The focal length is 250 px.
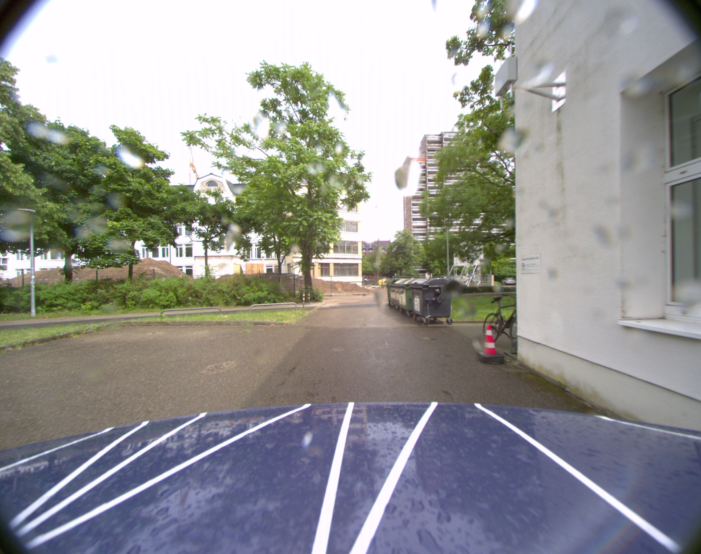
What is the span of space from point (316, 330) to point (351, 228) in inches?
1566

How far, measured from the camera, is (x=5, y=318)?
10820 millimetres

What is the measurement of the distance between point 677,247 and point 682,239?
1.08 feet

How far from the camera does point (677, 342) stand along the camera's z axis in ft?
7.53

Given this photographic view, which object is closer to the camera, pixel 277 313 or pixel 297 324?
pixel 297 324

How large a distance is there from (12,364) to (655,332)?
10.3 metres

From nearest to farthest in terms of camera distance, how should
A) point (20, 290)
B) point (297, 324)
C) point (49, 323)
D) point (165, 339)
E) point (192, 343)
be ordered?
point (192, 343) < point (165, 339) < point (297, 324) < point (49, 323) < point (20, 290)

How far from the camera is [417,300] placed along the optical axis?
7.62m

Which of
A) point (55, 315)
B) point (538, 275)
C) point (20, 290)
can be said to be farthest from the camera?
point (20, 290)

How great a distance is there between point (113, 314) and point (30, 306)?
357cm

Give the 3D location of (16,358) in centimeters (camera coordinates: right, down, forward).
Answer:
(-744, 174, 545)

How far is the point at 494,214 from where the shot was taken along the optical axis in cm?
1621

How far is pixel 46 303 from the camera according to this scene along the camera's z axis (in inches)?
467

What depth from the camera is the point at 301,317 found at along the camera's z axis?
9.80m

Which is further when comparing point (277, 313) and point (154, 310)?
point (154, 310)

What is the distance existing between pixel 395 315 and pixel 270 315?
5.56 meters

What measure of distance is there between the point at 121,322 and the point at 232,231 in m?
6.86

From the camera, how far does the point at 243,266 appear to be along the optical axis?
47.3 m

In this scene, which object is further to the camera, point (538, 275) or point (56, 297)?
point (56, 297)

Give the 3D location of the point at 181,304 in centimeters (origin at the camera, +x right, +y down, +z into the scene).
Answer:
(-944, 140, 1365)

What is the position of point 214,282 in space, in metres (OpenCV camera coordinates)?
(-8.13, 0.18, 14.59)

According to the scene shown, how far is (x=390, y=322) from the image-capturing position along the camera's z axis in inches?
397

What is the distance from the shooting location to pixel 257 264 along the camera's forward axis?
155ft
